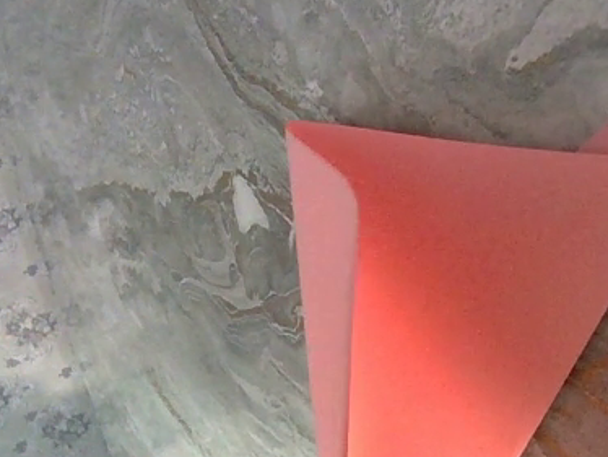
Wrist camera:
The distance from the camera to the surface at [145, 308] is 34.2 centimetres.
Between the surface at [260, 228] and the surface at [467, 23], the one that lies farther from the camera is the surface at [260, 228].
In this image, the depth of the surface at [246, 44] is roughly 16.7 centimetres.
